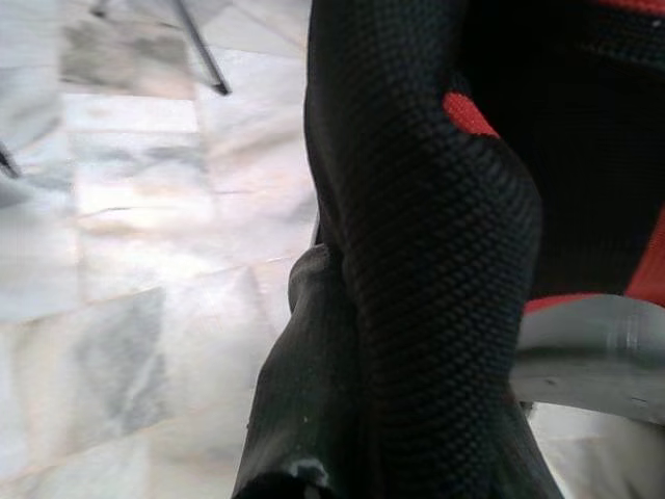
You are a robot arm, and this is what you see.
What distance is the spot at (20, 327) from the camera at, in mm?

The spot at (20, 327) lies at roughly 706 millimetres from the camera.

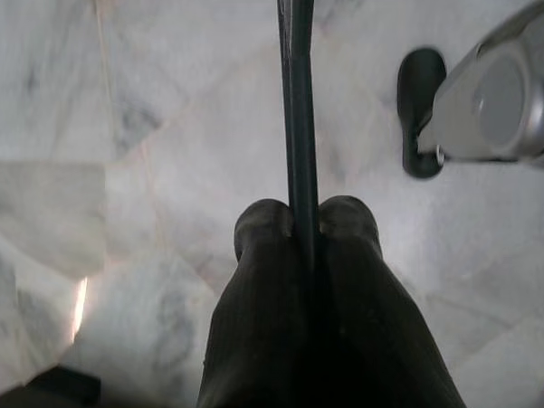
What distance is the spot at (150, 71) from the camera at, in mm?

The spot at (150, 71) lies at roughly 618 millimetres from the camera.

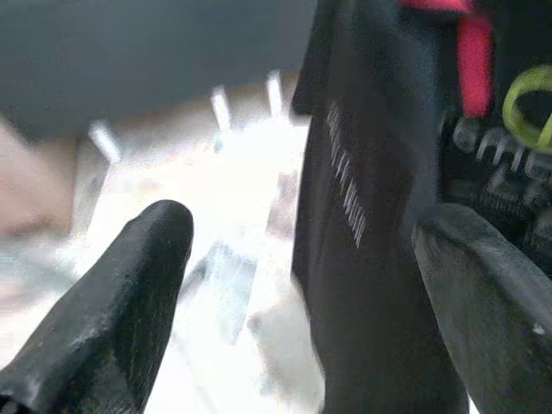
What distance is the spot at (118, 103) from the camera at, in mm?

The spot at (118, 103) lies at roughly 906 millimetres from the camera.

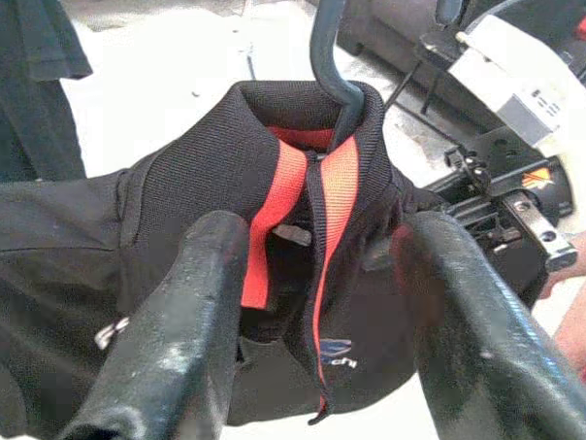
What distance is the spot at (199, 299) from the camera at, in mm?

The spot at (199, 299) lies at roughly 63 millimetres from the camera.

